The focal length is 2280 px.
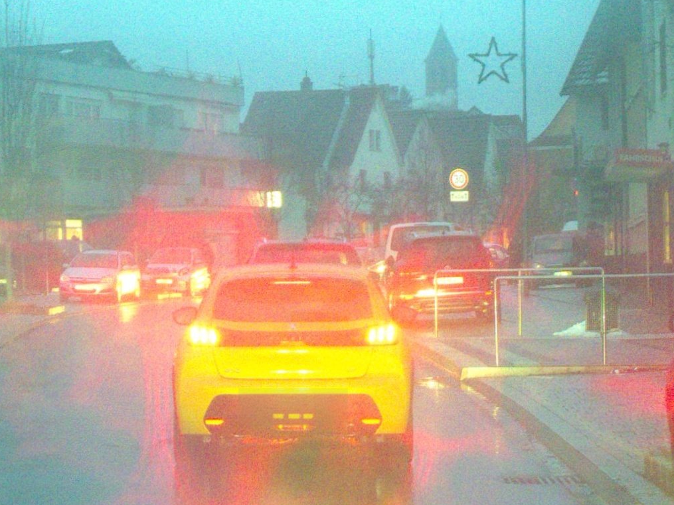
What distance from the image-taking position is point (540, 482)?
15.3 metres

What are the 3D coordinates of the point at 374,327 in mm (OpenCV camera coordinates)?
(258, 510, 15598)

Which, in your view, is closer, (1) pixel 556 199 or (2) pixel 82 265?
(2) pixel 82 265

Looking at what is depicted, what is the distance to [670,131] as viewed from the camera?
45.6 m

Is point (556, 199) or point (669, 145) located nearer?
point (669, 145)

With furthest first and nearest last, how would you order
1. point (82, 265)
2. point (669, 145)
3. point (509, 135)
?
point (509, 135) > point (82, 265) > point (669, 145)

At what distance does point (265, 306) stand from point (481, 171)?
53683 millimetres

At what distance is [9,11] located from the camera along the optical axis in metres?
54.7

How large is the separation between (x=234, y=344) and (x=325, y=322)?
0.65 m

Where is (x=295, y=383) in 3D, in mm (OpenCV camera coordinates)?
(-283, 880, 15382)

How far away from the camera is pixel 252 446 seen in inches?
607

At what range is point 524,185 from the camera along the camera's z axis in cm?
6870

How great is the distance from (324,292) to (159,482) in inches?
69.7

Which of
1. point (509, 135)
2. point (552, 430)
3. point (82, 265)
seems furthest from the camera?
point (509, 135)

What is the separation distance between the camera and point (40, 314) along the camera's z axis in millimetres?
53514

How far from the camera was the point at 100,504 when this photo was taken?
1392 centimetres

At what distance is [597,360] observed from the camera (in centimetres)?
2741

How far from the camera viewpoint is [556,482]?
1526cm

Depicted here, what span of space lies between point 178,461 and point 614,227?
176ft

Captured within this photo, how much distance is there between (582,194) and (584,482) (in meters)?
53.8

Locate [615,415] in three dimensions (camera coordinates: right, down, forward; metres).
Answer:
(2.47, 1.44, 20.28)

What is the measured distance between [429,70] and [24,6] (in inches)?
692

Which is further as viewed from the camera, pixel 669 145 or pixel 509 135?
pixel 509 135
